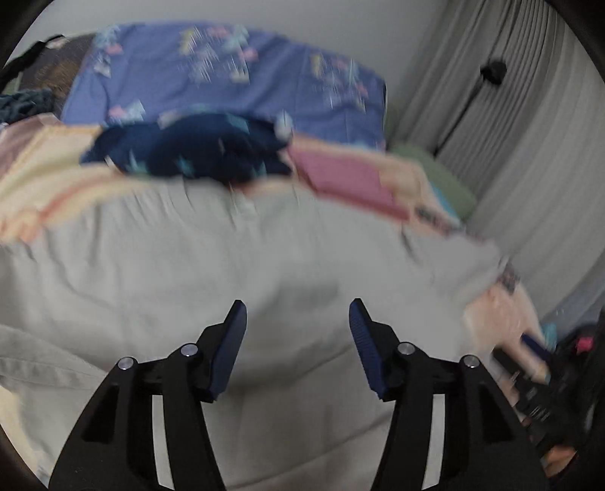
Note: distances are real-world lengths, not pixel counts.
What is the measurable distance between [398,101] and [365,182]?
1.227 metres

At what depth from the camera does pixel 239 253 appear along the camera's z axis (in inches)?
8.19

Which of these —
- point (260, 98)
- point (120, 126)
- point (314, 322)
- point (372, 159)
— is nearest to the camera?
point (314, 322)

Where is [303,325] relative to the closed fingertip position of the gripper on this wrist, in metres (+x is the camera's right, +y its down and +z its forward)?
(0.002, 0.031, 0.049)

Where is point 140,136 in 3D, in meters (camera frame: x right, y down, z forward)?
(-0.214, -0.143, 0.229)

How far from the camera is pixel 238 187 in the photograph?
289 mm

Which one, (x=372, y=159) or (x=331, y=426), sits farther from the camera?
(x=372, y=159)

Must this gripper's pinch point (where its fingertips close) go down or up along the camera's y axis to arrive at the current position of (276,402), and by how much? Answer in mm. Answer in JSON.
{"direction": "down", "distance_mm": 72}

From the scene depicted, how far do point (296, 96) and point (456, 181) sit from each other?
80.0cm

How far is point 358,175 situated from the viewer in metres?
0.474

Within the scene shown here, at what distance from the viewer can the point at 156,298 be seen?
0.479ft

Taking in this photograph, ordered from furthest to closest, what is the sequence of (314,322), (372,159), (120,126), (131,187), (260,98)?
(260,98)
(372,159)
(120,126)
(131,187)
(314,322)

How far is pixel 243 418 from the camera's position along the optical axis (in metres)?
0.113

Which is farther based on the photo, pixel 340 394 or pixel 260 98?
pixel 260 98

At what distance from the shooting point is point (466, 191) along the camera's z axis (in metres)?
0.818

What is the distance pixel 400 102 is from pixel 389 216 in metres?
1.307

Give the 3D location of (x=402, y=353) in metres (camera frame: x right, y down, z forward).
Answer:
(0.036, 0.039, 0.071)

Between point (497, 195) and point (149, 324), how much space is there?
1.223 meters

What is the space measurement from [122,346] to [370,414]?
18.6 cm

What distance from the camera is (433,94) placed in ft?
3.257

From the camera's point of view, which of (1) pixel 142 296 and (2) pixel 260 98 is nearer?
(1) pixel 142 296

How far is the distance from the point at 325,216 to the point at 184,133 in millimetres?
204

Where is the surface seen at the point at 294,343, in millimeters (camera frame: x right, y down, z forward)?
(-5, 75, 165)

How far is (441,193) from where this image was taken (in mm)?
860

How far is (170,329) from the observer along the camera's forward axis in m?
0.136

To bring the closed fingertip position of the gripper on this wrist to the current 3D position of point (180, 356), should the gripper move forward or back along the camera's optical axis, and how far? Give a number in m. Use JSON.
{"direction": "back", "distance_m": 0.063}

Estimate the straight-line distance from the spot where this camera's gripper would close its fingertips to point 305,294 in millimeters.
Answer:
73
